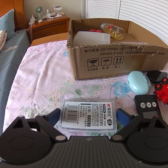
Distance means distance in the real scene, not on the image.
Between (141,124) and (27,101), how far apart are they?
0.194 m

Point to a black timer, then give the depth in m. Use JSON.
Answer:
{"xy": [147, 110], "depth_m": 0.137}

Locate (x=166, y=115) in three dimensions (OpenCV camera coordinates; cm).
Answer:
(16.6, 6.2, 13.2)

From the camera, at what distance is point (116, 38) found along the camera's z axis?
281 mm

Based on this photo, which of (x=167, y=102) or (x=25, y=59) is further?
(x=25, y=59)

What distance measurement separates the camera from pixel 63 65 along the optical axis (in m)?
0.229

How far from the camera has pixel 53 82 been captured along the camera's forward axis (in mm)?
196

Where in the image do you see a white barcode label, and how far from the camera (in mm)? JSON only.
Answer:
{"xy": [88, 116], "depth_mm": 132}

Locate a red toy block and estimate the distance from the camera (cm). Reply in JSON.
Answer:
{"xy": [167, 90], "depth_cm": 12.9}

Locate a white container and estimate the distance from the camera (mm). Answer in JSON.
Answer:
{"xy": [91, 38], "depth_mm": 196}

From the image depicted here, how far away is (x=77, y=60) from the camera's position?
0.154 meters

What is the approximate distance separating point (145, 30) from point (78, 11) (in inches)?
51.33

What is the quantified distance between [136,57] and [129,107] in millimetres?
97

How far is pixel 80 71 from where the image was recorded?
17.4 cm

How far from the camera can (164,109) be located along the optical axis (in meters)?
0.141

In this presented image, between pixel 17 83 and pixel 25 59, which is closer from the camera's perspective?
pixel 17 83

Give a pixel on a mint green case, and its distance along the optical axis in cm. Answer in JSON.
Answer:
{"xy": [138, 82], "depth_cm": 16.1}

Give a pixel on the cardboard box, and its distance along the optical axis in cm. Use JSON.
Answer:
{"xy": [116, 60], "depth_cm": 16.5}

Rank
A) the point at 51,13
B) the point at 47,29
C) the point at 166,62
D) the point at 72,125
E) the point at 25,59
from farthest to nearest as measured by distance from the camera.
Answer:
the point at 51,13, the point at 47,29, the point at 25,59, the point at 166,62, the point at 72,125

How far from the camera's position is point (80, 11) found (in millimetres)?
1145

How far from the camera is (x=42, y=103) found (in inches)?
6.50

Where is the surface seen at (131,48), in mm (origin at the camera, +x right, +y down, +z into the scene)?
(84, -63, 147)

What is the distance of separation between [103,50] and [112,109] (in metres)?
0.093
